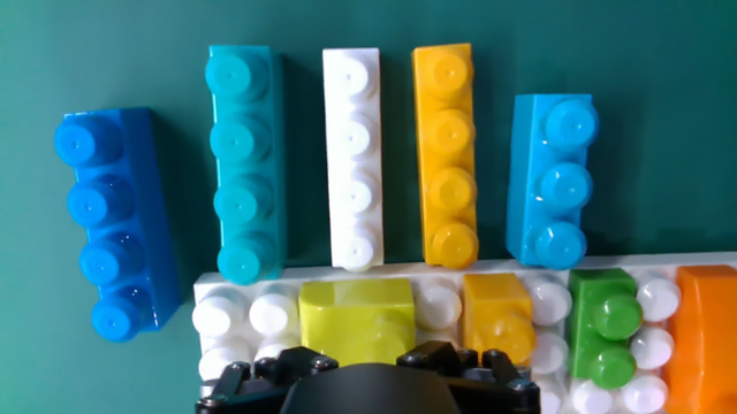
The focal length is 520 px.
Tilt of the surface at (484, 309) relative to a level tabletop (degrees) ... 26
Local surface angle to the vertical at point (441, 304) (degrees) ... 80
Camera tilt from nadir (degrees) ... 11
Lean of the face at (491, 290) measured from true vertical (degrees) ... 7
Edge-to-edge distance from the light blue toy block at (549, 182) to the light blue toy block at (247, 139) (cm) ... 13.0
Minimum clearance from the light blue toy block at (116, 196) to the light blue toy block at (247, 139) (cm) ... 4.5
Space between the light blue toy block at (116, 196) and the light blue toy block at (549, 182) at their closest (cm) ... 20.3
